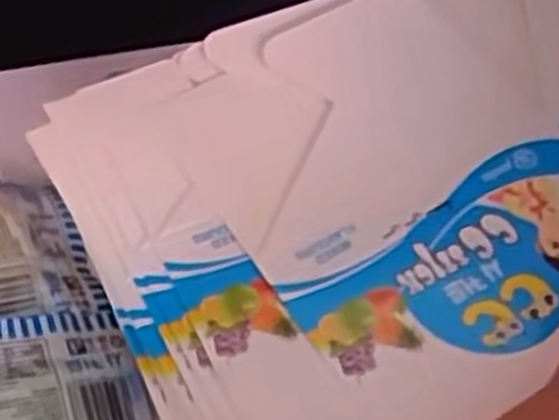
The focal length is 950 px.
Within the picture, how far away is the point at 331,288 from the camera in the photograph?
261mm

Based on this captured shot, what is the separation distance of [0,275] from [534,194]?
0.163m

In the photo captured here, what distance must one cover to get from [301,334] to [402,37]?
0.375 ft

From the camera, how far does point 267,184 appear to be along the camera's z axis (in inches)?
11.09

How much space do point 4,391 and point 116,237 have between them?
0.187 feet

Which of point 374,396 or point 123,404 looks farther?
point 123,404

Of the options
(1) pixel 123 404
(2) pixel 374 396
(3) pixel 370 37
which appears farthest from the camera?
(3) pixel 370 37

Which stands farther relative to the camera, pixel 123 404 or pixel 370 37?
pixel 370 37

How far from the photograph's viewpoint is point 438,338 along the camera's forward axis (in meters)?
0.253

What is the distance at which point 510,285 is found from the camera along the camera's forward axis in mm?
263

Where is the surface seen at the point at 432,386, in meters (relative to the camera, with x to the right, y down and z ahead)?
(0.039, 0.045, 0.247)

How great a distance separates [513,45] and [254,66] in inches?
3.28

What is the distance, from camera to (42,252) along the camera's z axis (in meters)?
0.310

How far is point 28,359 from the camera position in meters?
0.282

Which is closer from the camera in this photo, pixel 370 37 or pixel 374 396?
pixel 374 396

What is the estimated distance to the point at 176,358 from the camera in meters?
0.254

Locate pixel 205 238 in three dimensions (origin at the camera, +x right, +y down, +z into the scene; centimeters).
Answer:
(-2.1, 0.8, 27.1)

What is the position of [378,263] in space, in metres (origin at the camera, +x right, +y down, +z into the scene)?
(0.027, 0.015, 0.266)

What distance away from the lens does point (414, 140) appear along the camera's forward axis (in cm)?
29.5

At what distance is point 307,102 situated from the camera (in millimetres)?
301

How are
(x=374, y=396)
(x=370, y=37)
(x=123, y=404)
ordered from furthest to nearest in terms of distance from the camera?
(x=370, y=37) > (x=123, y=404) > (x=374, y=396)

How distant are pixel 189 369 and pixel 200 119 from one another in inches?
3.34

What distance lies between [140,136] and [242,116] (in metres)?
0.032
